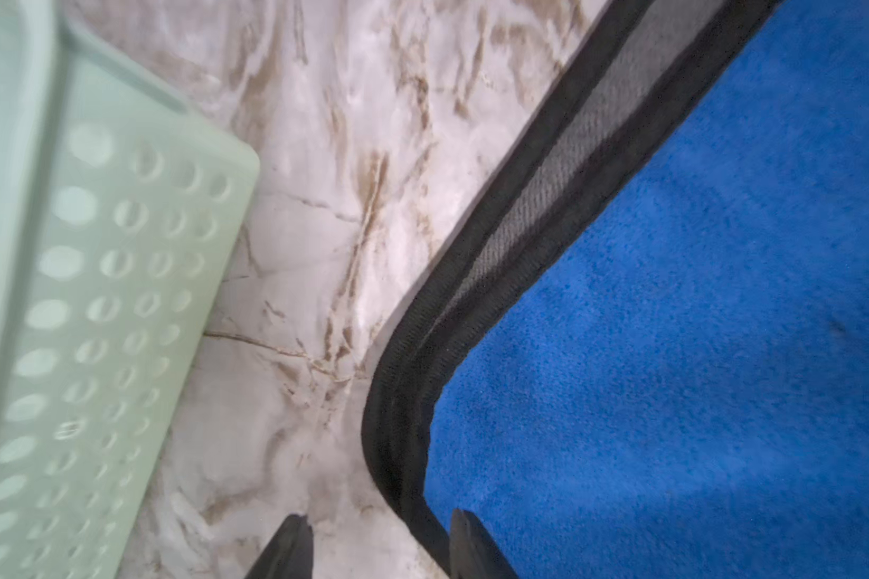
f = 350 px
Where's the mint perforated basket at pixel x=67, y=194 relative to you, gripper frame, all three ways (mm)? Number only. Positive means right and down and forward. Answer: -72, -77, +22
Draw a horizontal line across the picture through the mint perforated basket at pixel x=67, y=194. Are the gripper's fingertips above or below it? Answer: below
